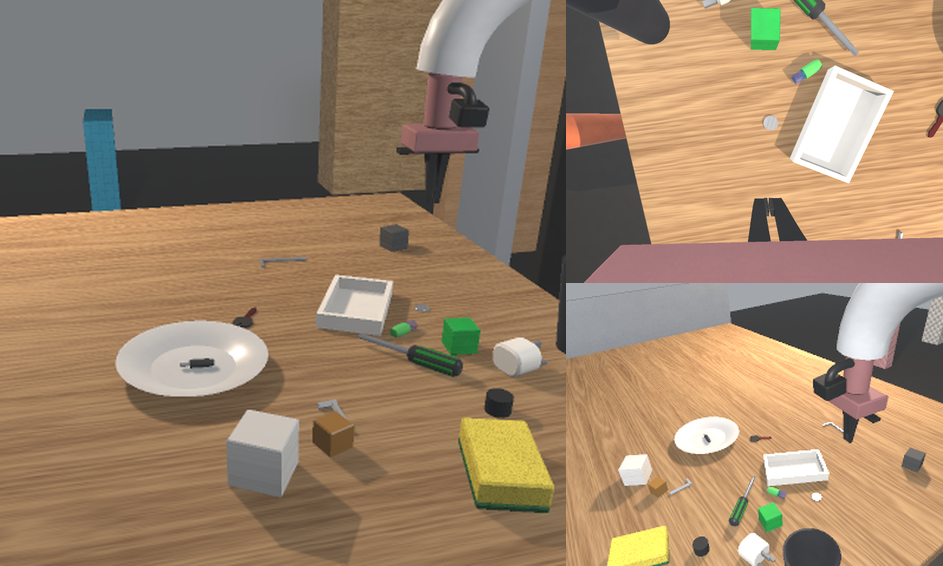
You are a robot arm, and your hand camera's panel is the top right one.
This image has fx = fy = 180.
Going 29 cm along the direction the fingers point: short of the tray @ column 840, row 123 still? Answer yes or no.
no

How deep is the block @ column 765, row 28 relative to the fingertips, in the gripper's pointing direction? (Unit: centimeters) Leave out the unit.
10.2

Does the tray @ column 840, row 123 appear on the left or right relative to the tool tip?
right

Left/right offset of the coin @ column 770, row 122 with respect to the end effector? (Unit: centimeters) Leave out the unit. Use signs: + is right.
1.5

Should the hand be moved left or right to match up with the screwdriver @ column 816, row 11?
right

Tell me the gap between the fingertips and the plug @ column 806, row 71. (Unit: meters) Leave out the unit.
0.174

